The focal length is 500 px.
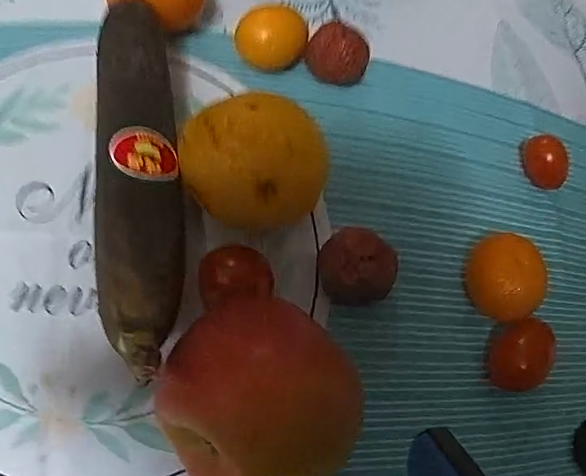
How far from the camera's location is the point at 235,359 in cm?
14.0

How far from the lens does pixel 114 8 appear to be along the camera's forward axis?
178 millimetres

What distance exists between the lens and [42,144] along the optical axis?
18.8cm

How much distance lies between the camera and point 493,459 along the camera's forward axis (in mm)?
224

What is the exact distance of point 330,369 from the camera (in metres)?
0.15

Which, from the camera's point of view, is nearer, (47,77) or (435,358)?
(47,77)

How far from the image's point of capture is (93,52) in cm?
20.8

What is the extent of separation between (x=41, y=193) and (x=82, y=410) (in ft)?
0.29

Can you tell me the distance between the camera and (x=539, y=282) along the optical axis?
21.5 centimetres

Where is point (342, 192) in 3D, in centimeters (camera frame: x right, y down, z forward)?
(2.3, -2.1, 23.1)

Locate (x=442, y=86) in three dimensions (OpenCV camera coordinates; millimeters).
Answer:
(89, -88, 275)

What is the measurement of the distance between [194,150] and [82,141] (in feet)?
0.19

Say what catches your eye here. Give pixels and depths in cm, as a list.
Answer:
- apple (261,402): 13.6 cm

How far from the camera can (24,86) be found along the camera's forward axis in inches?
7.57

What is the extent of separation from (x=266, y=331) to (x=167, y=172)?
0.219ft

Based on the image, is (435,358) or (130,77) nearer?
(130,77)

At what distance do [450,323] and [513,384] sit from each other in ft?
0.14

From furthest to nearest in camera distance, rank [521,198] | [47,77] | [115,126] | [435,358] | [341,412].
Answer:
[521,198], [435,358], [47,77], [115,126], [341,412]
